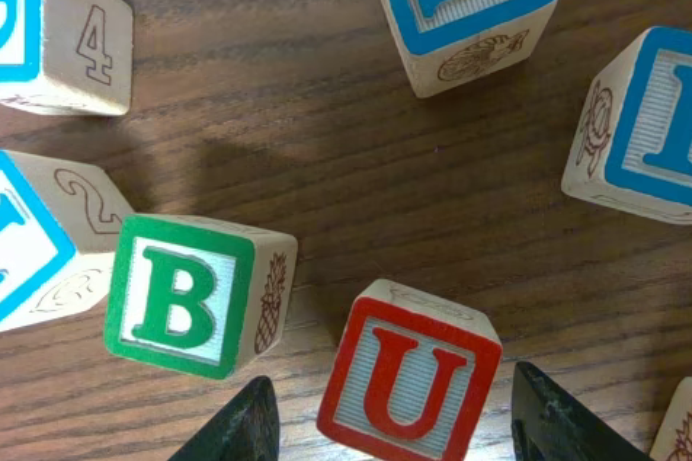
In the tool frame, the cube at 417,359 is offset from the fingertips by 7 millimeters right, 13 millimeters up and 1 millimeter forward.
